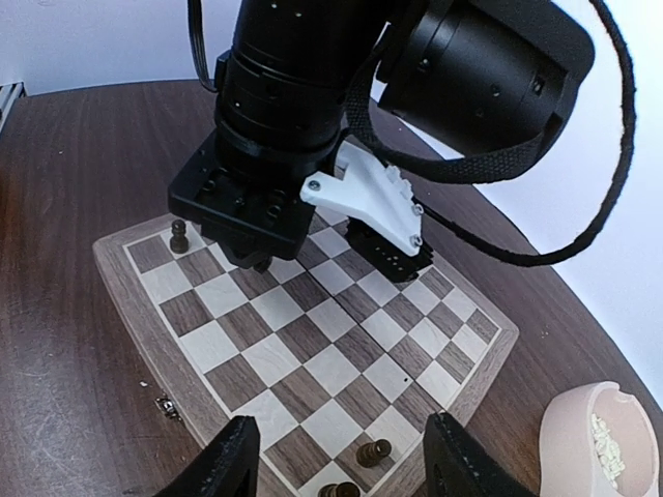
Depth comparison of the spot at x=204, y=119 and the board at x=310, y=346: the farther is the spot at x=204, y=119.
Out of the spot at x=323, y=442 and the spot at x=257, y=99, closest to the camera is the spot at x=257, y=99.
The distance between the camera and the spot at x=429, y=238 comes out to 42.0 centimeters.
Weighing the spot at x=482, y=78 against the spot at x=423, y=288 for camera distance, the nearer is the spot at x=482, y=78.
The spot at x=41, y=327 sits 19.4 centimeters from the camera.
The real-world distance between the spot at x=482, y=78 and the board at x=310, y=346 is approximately 20.1 centimeters.
